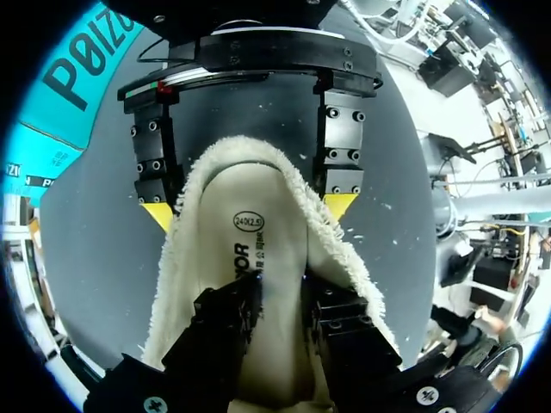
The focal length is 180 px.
(1) the spot at column 157, row 84 further from lens than the spot at column 388, row 274
Solution: No.
(2) the cream insole at column 250, row 250 further from lens than the spot at column 406, row 187
Solution: No.
(3) the spot at column 239, row 297 further from lens than the spot at column 145, row 261
Solution: No.
(4) the spot at column 281, row 128 further from lens than the spot at column 349, row 320
Solution: Yes.
(5) Compute the norm of the vector from the spot at column 281, row 128 to the cream insole at column 250, row 250. In cm, please. No need to be exact.
Solution: 9
(6) From the spot at column 145, row 261, how far is the spot at column 349, row 320 (cm)? No need to be exact.
Solution: 15
